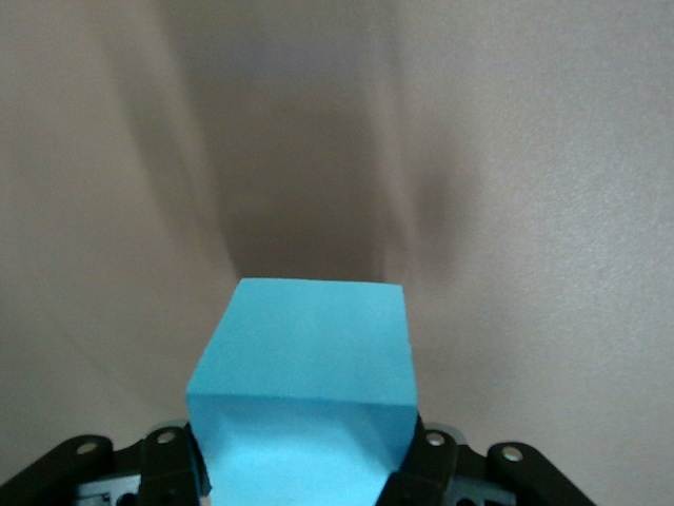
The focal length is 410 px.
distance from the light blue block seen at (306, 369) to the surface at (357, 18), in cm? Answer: It's about 11.9 centimeters.
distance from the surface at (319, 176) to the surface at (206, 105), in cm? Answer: It's about 5.7 centimeters.
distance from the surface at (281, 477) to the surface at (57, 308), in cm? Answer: It's about 22.0 centimeters.
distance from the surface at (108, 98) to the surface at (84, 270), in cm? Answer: It's about 10.6 centimeters.
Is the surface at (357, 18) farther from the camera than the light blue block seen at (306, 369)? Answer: Yes.
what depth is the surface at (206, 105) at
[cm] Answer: Roughly 17.2 centimeters from the viewpoint.
